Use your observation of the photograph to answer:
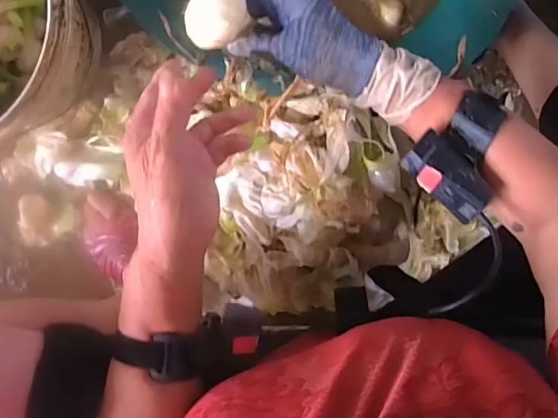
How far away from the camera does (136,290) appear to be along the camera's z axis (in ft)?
1.057

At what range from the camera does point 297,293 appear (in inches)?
23.85

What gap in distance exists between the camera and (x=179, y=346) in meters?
0.329

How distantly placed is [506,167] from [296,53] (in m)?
0.175

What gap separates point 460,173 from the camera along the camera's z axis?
0.333 m

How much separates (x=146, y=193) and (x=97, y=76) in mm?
366

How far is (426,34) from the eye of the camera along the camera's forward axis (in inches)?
22.86

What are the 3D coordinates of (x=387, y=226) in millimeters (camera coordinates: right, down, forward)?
(122, 21, 554)

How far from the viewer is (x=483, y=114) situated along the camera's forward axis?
0.343m

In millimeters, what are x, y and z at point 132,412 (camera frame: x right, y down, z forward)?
(-93, 143, 317)

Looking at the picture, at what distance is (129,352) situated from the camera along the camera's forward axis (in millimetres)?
329

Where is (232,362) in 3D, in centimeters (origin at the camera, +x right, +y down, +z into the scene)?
(-3.0, 11.2, 35.4)

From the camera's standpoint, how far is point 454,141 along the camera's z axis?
13.75 inches

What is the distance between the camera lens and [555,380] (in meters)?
0.248
